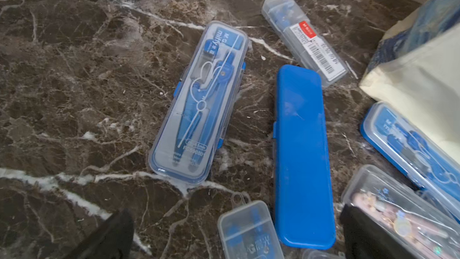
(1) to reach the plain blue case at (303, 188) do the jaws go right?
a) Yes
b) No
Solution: a) Yes
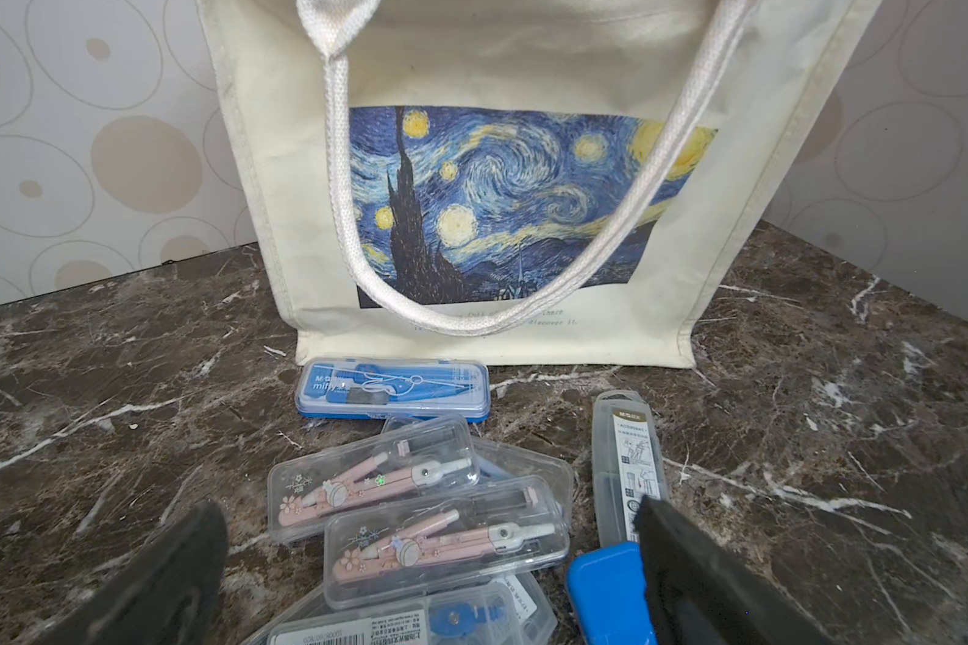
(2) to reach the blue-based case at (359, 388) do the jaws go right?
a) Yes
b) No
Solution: b) No
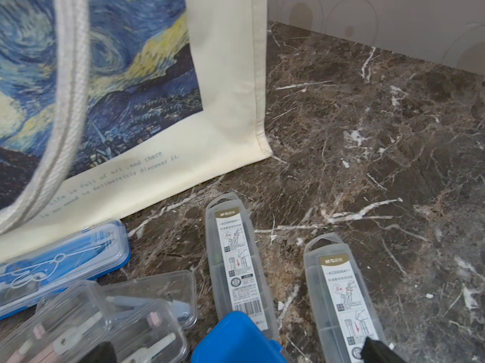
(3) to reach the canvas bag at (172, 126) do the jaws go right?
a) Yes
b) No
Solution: b) No
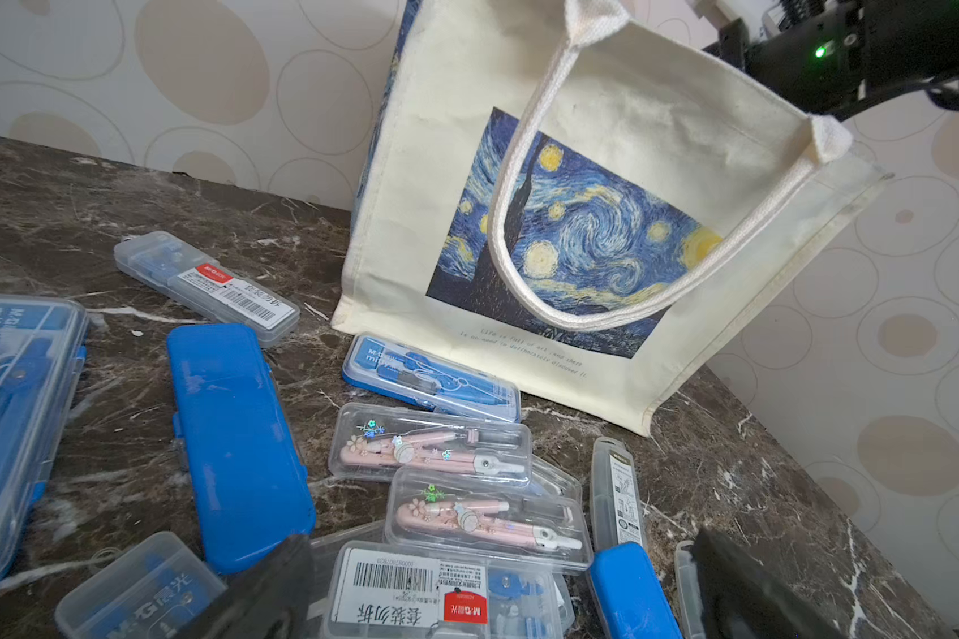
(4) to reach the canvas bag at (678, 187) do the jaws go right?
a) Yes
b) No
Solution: a) Yes
